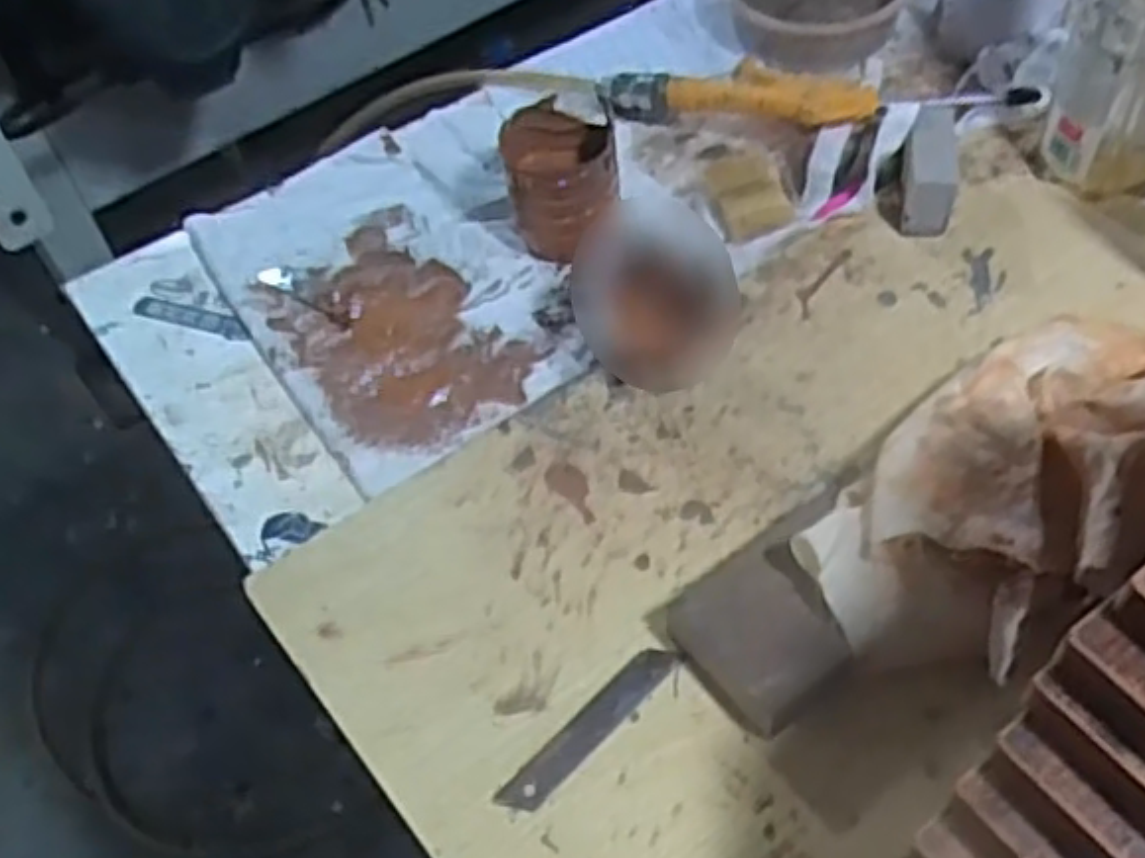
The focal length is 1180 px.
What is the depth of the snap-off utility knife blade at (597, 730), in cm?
50.3
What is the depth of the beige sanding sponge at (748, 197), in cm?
67.1
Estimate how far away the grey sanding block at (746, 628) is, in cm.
50.6
